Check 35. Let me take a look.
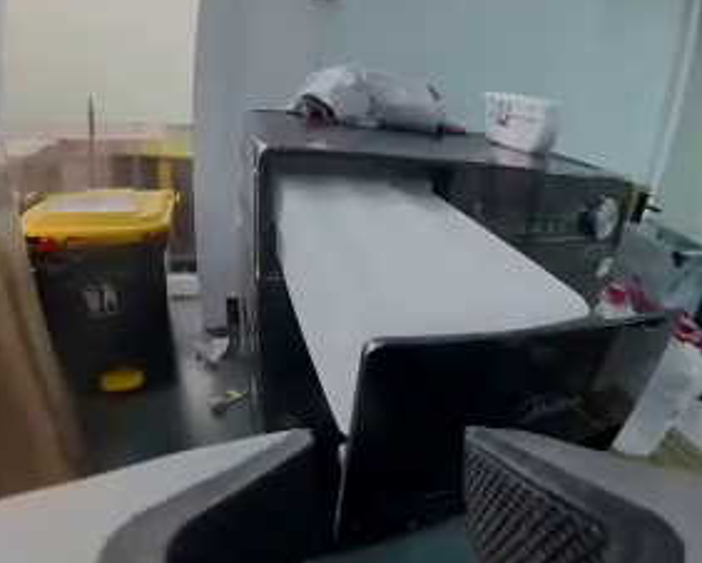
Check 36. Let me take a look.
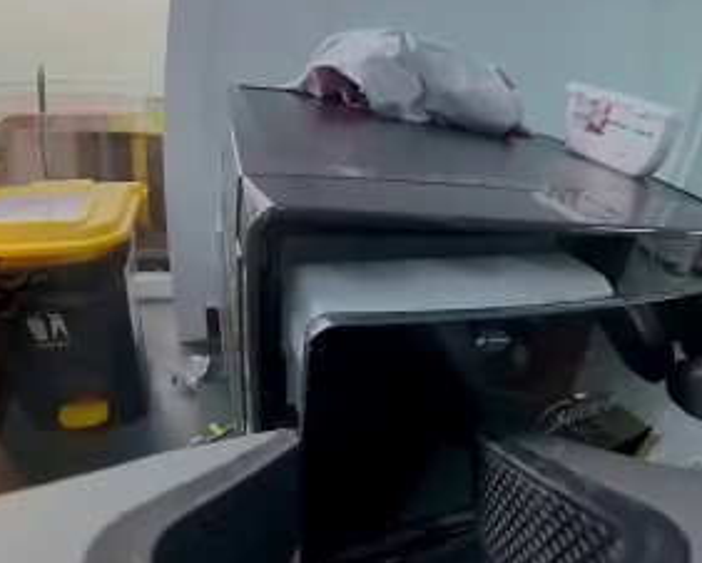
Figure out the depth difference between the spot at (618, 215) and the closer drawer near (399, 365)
3.2 in

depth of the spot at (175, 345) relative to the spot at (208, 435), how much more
9.4 in

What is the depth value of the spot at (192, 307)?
44.5 in

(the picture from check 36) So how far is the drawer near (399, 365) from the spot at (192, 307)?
45.1 in

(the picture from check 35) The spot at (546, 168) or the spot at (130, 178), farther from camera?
the spot at (130, 178)

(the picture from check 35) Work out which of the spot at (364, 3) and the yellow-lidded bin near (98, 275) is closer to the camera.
the yellow-lidded bin near (98, 275)

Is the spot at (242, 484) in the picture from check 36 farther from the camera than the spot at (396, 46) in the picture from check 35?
no

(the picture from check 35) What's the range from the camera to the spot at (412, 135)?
22.9 in

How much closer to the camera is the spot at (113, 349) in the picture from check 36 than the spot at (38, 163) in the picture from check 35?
5.5 in

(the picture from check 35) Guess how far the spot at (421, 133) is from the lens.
24.9 in

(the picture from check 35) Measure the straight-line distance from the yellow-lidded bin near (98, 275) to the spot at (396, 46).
44.2 in

